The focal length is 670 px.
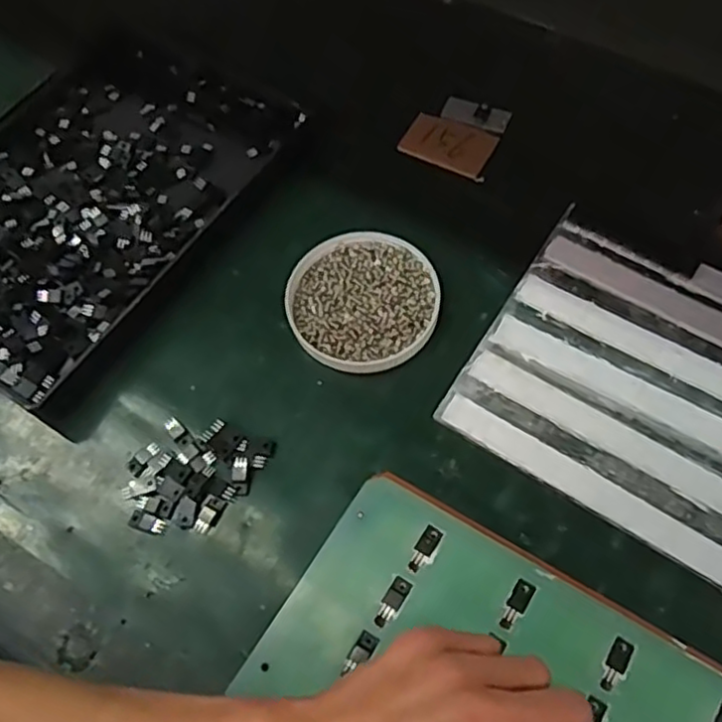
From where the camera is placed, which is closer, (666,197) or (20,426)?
(20,426)

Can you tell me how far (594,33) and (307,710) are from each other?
2287 millimetres

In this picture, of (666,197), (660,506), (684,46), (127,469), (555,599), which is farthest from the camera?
(684,46)

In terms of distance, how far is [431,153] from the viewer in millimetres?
510

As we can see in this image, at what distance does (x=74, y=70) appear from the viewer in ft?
1.83

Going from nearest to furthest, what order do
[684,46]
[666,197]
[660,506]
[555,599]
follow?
[555,599], [660,506], [666,197], [684,46]

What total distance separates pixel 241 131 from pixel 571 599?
0.40 metres

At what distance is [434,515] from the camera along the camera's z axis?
0.36 meters

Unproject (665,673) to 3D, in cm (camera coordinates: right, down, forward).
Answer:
(14.9, 15.3, 30.4)

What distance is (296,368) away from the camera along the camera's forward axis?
16.92 inches

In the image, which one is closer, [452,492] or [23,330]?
[452,492]

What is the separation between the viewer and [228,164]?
0.51m

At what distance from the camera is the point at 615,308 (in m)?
0.43

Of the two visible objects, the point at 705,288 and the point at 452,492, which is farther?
the point at 705,288

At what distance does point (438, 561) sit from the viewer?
1.121 feet

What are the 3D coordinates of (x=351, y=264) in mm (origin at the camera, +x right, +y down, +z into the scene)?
(-6, -64, 462)

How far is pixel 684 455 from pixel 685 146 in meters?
0.25

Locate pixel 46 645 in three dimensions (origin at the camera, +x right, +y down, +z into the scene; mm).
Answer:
(-171, 156, 365)

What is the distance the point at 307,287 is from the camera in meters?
0.46

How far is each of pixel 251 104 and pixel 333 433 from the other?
0.27 metres

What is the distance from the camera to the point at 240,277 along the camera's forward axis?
472 mm

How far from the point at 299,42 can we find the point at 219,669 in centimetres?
56.6

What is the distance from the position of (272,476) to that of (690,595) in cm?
24.7
